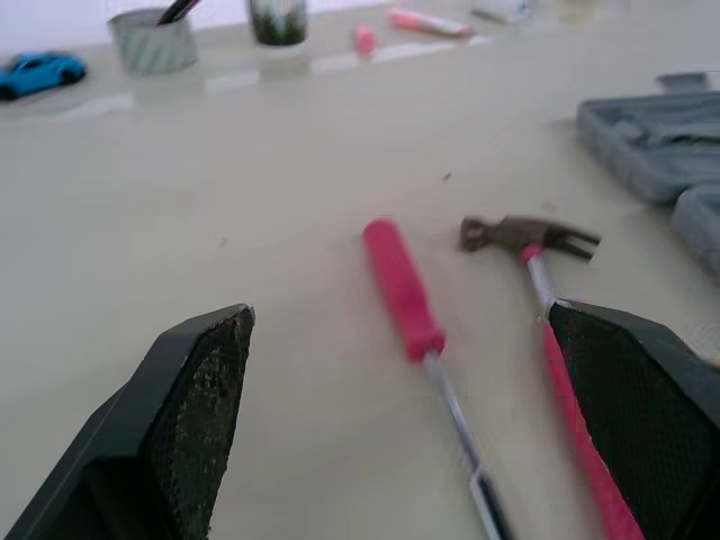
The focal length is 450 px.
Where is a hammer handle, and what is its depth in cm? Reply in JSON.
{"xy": [423, 336], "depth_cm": 19.7}
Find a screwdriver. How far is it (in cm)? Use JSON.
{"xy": [398, 280], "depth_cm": 22.0}
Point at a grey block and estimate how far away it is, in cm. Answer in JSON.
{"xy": [695, 218], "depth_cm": 24.7}
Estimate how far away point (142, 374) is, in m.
0.07
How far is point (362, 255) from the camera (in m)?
0.25
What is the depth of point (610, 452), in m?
0.08
